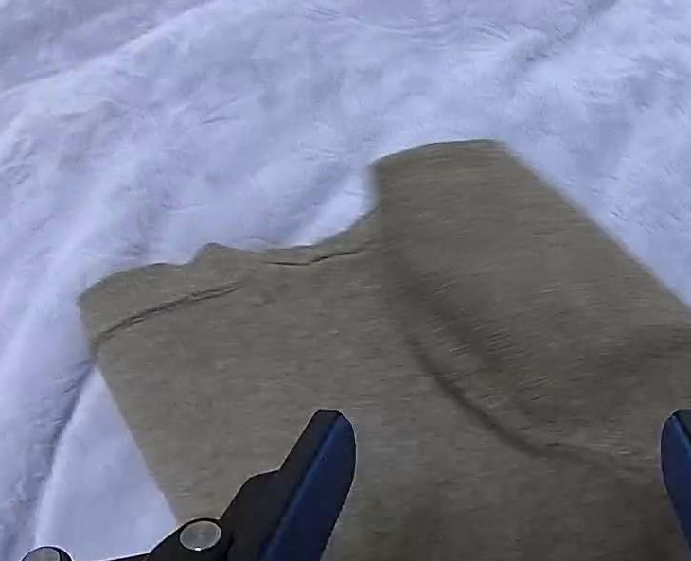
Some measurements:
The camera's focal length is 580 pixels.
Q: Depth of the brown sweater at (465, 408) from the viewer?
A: around 23.1 cm
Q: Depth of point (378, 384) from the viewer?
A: around 24.6 cm
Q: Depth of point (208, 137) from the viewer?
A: around 30.8 cm
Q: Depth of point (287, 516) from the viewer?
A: around 9.0 cm
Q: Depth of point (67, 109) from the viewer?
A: around 31.3 cm
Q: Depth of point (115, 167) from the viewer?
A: around 30.1 cm
